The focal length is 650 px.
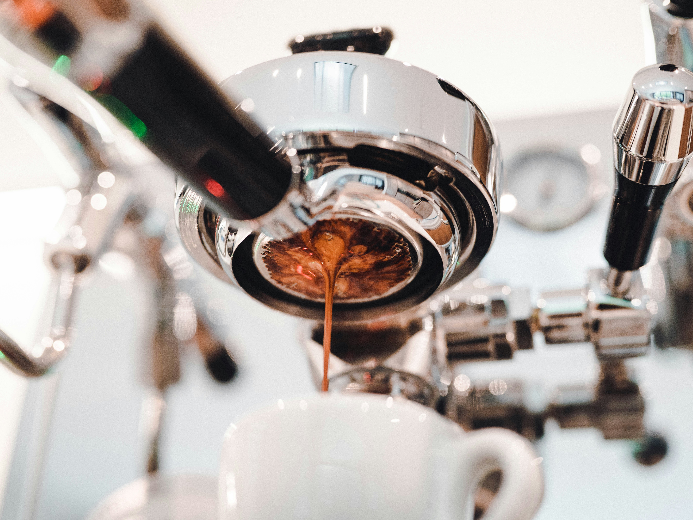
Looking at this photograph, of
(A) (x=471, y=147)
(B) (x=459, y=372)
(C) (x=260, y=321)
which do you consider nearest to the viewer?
(A) (x=471, y=147)

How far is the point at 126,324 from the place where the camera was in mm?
523

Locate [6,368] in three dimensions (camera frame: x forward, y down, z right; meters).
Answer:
(0.43, 0.07, -0.23)

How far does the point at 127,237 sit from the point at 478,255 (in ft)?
1.02

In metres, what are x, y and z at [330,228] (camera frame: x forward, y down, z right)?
(0.29, -0.01, -0.01)

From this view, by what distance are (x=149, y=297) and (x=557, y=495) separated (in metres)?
0.34

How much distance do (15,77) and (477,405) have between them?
0.35 metres

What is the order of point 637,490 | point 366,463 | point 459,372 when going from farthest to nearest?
point 459,372, point 637,490, point 366,463

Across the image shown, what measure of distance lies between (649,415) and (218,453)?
0.27m

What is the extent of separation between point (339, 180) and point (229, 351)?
266 millimetres

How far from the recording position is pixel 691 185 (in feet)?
1.22

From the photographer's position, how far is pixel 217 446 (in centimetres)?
43

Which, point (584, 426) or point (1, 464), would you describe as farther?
point (1, 464)

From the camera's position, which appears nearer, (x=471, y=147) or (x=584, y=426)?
(x=471, y=147)

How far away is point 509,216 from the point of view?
19.2 inches

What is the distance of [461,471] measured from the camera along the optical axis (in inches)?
9.0

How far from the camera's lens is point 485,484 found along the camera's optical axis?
34 centimetres

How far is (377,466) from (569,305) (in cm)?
20

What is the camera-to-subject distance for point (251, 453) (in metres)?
0.23

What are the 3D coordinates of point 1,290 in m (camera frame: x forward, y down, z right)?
(0.59, 0.03, -0.31)

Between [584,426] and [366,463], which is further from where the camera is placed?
[584,426]

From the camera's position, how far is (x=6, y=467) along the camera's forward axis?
47 cm

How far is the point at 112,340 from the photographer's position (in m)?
0.52
